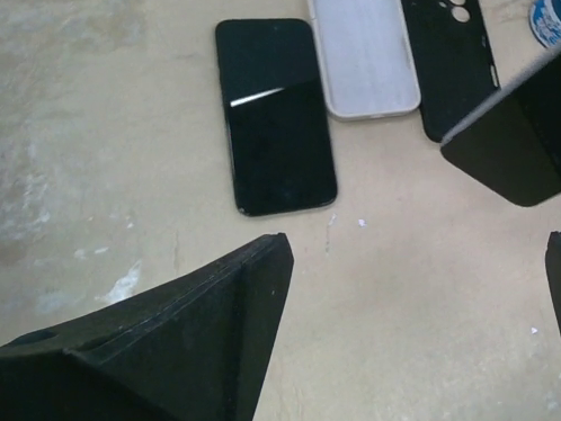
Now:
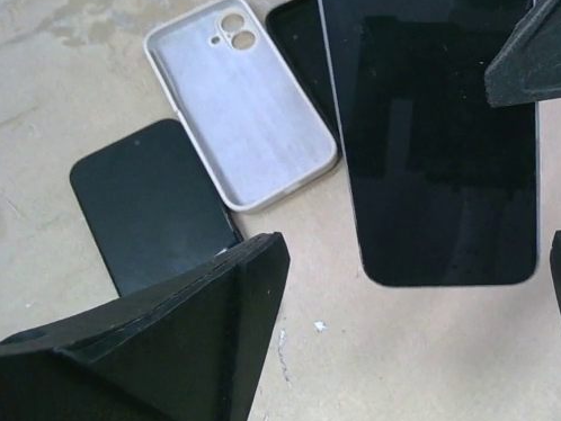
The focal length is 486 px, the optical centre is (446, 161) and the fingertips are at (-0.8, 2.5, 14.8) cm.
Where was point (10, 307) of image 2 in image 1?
[135, 108]
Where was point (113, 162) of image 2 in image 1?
[253, 35]
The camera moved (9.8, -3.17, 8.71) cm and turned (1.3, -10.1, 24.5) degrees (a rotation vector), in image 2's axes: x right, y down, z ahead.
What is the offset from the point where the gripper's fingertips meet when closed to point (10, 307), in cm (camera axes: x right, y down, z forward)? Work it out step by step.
Match in image 1: (135, 108)
Lens distortion: small
Corrected for the turn = (135, 108) rotated by (-1.3, 10.1, -24.5) degrees = (250, 228)
Shift in x = 250 - 10 = 240 px
Pixels from centre = 250 - 446 = -196 px
Depth = (focal length * move right - pixels from centre * move ahead) / shift = (486 * 9.8 - (-196) * 8.71) / 240 = (4762.8 - (-1707.16)) / 240 = 6469.96 / 240 = 27.0 cm
Right of the camera ≈ -24.6 cm
Down from the camera ≈ 8.3 cm
Offset = (right, down, depth) - fingertips = (-24.6, 8.3, 27.0) - (-0.8, 2.5, 14.8) = (-23.8, 5.8, 12.2) cm
If I closed now, would that point be between the fingertips? no
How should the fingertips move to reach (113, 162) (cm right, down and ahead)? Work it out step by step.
Match in image 1: (253, 35)
Lens distortion: small
Corrected for the turn = (253, 35) rotated by (-1.3, 10.1, -24.5) degrees = (315, 122)
Shift in x = 315 - 113 = 202 px
Pixels from centre = 315 - 446 = -131 px
Depth = (focal length * move right - pixels from centre * move ahead) / shift = (486 * 9.8 - (-131) * 8.71) / 202 = (4762.8 - (-1141.01)) / 202 = 5903.81 / 202 = 29.2 cm
Right of the camera ≈ -20.3 cm
Down from the camera ≈ 0.1 cm
Offset = (right, down, depth) - fingertips = (-20.3, 0.1, 29.2) - (-0.8, 2.5, 14.8) = (-19.5, -2.4, 14.4) cm
If I closed now, would that point be between the fingertips? no
